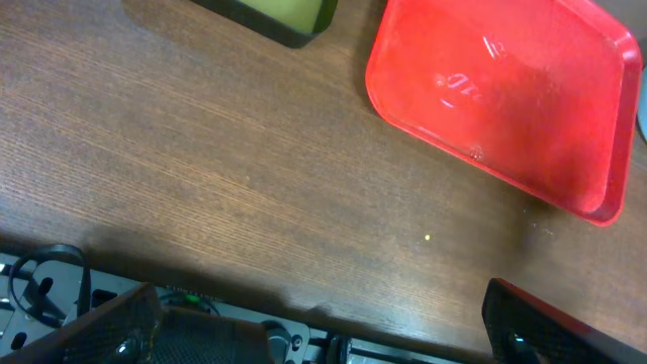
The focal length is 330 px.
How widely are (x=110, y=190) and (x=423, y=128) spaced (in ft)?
0.984

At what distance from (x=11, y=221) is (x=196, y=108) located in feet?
0.502

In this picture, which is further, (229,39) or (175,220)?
(229,39)

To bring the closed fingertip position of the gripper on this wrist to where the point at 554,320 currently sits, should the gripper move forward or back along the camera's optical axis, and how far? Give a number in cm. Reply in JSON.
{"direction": "back", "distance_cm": 2.7}

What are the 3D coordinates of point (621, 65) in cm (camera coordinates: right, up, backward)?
(45.2, 18.0, -49.7)

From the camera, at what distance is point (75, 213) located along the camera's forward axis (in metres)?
0.244

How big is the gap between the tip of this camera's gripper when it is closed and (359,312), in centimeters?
24.4

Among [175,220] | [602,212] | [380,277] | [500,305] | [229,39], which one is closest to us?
[500,305]

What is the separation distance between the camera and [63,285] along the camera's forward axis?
0.216 meters

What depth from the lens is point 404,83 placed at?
0.355 metres

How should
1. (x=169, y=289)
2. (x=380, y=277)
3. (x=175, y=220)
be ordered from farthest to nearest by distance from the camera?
1. (x=380, y=277)
2. (x=175, y=220)
3. (x=169, y=289)

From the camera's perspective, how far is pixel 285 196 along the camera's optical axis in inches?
11.88

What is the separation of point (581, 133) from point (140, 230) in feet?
1.806

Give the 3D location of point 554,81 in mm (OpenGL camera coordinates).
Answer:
(311, 138, -441)

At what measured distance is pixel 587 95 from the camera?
464 millimetres

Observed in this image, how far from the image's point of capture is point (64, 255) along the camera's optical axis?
0.713 feet

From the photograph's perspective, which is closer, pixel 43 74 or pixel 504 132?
pixel 43 74

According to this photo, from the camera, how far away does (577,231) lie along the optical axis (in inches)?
17.20

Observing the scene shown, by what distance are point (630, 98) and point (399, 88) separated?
39.6cm

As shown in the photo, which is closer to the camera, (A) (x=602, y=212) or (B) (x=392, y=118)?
(B) (x=392, y=118)

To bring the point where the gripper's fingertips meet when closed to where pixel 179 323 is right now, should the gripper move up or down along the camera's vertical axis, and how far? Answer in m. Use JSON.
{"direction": "down", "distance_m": 0.024}

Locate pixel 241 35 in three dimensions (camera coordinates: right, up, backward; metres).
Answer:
(-0.076, 0.134, -0.298)

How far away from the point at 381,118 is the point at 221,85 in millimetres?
161

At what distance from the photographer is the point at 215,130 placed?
0.932ft

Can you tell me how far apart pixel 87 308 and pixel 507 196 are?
0.428 m

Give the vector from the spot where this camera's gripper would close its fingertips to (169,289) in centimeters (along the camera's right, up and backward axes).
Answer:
(-11.2, -4.4, -14.1)

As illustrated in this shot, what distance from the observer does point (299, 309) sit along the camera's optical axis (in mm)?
298
